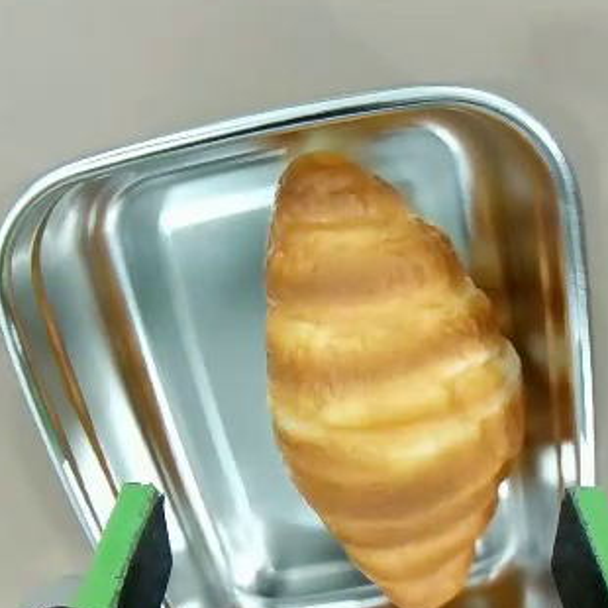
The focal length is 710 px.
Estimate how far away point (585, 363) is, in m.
0.15
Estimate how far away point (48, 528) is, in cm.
23.0
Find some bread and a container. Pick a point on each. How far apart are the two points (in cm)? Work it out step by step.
Bread: at (393, 367), depth ~ 16.2 cm
Container: at (132, 250), depth ~ 19.2 cm
Gap across the image ~ 7.7 cm
Depth gap = 19.2 - 16.2 = 3.0 cm
Distance = sqrt(gap across the image**2 + depth gap**2) = sqrt(7.7**2 + 3.0**2) = 8.3 cm
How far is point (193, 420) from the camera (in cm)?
21.5
